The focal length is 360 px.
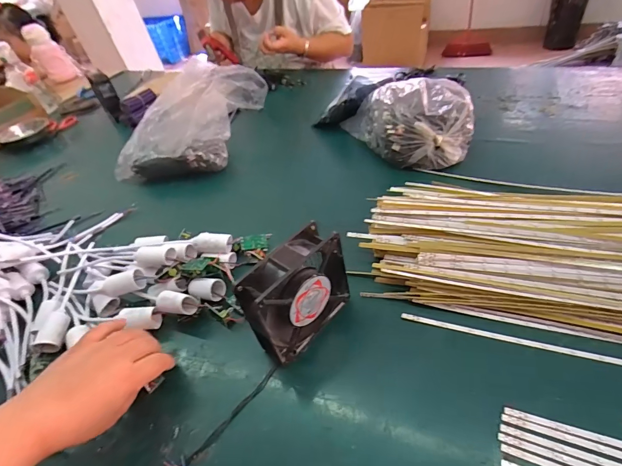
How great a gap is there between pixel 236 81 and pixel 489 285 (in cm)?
73.3

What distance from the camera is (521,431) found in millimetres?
313

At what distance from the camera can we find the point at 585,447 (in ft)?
0.959

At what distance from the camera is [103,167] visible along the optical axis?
883 millimetres

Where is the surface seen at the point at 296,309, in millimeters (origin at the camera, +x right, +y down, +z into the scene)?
(-14, 80, 376)

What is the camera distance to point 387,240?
18.73 inches

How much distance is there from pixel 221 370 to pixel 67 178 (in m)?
0.700

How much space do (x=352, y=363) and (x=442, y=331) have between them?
0.107 metres

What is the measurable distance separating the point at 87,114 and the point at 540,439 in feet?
4.529

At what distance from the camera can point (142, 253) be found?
491 mm

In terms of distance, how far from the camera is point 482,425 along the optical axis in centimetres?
32.1

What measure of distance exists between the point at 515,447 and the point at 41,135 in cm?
124.3

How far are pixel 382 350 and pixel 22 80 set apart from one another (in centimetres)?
138.6

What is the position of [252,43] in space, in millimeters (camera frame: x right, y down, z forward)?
(-197, -655, 1245)

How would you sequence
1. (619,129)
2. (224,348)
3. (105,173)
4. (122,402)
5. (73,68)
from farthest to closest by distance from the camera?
(73,68)
(105,173)
(619,129)
(224,348)
(122,402)

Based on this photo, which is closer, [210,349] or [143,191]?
[210,349]

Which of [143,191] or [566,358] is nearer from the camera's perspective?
[566,358]

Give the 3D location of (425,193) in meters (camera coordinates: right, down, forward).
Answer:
(0.178, -0.060, 0.538)

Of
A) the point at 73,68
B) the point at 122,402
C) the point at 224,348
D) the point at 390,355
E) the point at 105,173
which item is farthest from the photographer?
the point at 73,68

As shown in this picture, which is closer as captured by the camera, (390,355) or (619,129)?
(390,355)

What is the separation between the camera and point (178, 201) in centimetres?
78.3

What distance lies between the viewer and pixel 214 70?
85.1cm

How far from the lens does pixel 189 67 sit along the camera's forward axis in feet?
2.942
